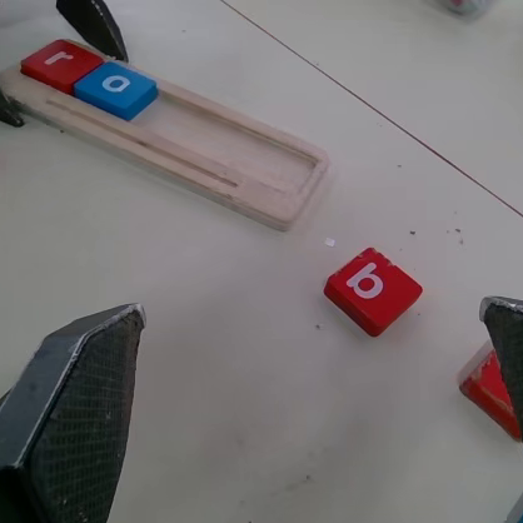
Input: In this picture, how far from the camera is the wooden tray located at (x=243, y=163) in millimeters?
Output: 244mm
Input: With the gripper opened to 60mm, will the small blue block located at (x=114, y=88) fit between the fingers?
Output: yes
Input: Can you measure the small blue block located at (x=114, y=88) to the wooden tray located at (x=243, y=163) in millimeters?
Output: 76mm
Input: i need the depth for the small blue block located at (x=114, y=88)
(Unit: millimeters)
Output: 248mm
